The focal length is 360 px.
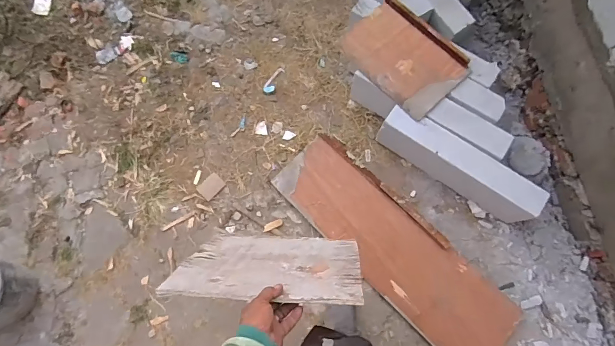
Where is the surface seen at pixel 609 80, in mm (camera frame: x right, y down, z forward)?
(845, -260, 1012)

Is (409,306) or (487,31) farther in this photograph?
(487,31)

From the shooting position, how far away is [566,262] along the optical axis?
1278 millimetres

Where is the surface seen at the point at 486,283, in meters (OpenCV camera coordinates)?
(0.610, 0.376, 1.231)

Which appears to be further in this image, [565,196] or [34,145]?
[34,145]

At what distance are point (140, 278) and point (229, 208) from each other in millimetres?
406

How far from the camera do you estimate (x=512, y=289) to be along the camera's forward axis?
126.0 cm

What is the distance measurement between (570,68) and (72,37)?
195.2 cm

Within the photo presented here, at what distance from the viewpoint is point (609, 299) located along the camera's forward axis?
3.908 ft

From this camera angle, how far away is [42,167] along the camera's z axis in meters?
1.433

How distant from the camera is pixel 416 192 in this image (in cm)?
137.7

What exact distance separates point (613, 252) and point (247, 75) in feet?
4.739

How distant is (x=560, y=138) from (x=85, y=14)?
202.1 centimetres

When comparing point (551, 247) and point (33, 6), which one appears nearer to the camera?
point (551, 247)

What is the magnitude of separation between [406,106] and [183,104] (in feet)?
2.974

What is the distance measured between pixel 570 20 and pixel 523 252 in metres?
0.773

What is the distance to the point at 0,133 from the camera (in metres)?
1.472

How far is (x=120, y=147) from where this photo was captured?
147.3 centimetres

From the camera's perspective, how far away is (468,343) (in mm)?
1193

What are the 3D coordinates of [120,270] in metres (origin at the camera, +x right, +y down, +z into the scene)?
(-0.692, 0.359, 1.337)

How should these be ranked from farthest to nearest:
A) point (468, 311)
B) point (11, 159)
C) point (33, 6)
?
point (33, 6)
point (11, 159)
point (468, 311)

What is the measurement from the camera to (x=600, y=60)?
3.375 ft

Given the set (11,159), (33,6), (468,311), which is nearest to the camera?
(468,311)
